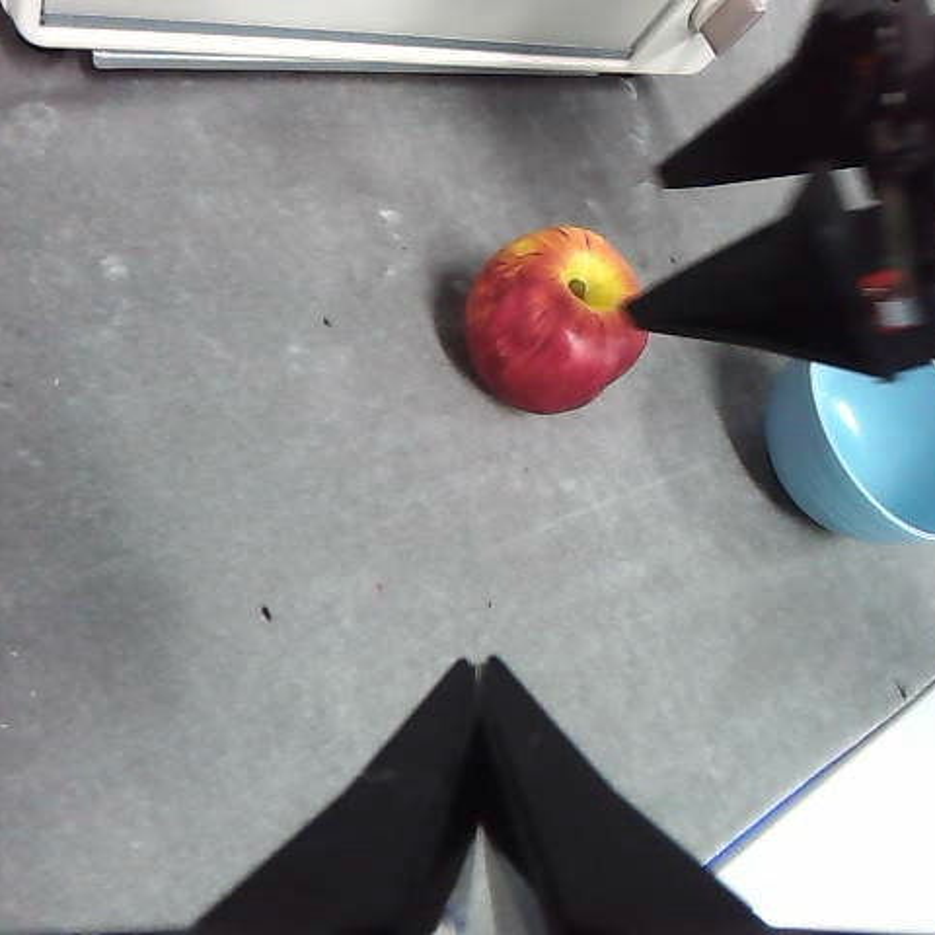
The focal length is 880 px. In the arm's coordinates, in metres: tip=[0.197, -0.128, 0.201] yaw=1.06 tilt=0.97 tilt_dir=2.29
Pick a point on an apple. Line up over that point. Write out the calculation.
Apple: at (554, 318)
Where the gripper would land: (213, 851)
Error right in the picture ≈ 0.092 m
Error up in the picture ≈ 0.194 m
Picture right, in the arm's axes = (cos(yaw), sin(yaw)) = (cos(1.06), sin(1.06)) = (0.489, 0.872)
Picture up, in the arm's axes = (-sin(yaw), cos(yaw)) = (-0.872, 0.489)
Move = error right × picture right + error up × picture up = 0.092 × (0.489, 0.872) + 0.194 × (-0.872, 0.489) = (-0.124, 0.175) m
New position = tip + move = (0.197, -0.128) + (-0.124, 0.175) = (0.073, 0.047) m
Length of the move = √((-0.124)² + 0.175²) = 0.214 m
Already lined up (within 0.02 m)? 0.214 ≥ 0.02, so no
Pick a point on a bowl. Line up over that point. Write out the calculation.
Bowl: at (875, 454)
Where the gripper would land: (213, 851)
Error right in the picture ≈ 0.325 m
Error up in the picture ≈ 0.219 m
Picture right, in the arm's axes = (cos(yaw), sin(yaw)) = (cos(1.06), sin(1.06)) = (0.489, 0.872)
Picture up, in the arm's axes = (-sin(yaw), cos(yaw)) = (-0.872, 0.489)
Move = error right × picture right + error up × picture up = 0.325 × (0.489, 0.872) + 0.219 × (-0.872, 0.489) = (-0.032, 0.390) m
New position = tip + move = (0.197, -0.128) + (-0.032, 0.390) = (0.165, 0.262) m
Length of the move = √((-0.032)² + 0.390²) = 0.391 m
Already lined up (within 0.02 m)? 0.391 ≥ 0.02, so no
